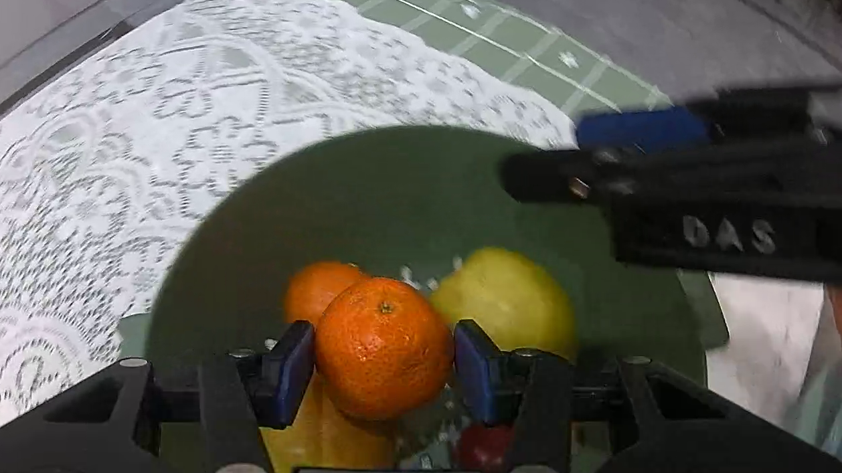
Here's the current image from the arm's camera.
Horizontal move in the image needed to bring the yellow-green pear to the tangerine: left.
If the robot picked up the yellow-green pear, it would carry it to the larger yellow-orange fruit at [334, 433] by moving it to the left in the frame.
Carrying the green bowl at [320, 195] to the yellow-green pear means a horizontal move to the right in the frame.
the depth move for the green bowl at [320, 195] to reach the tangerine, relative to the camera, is closer
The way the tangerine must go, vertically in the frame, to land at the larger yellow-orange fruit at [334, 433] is down.
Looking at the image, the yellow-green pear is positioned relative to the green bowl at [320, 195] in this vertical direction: down.
